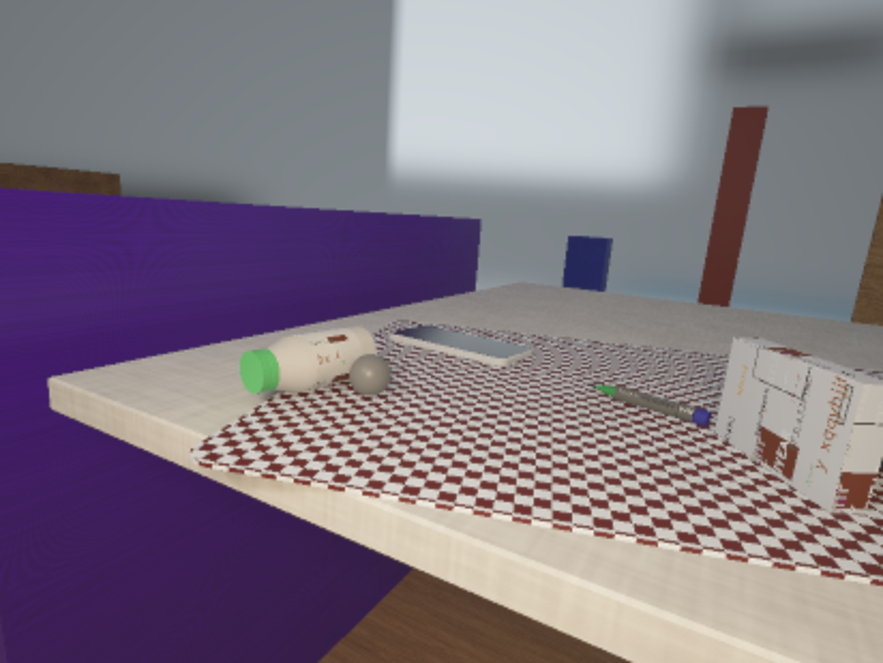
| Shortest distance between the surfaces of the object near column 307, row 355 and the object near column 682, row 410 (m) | 0.177 m |
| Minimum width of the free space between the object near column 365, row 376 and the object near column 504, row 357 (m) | 0.131 m |
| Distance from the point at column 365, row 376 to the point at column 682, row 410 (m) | 0.231 m |
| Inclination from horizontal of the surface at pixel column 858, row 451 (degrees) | 89 deg |
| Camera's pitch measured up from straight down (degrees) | 78 deg |
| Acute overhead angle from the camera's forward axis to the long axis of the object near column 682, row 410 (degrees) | 47 deg |
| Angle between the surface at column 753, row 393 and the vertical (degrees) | 0 deg |
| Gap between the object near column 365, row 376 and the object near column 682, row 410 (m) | 0.168 m |
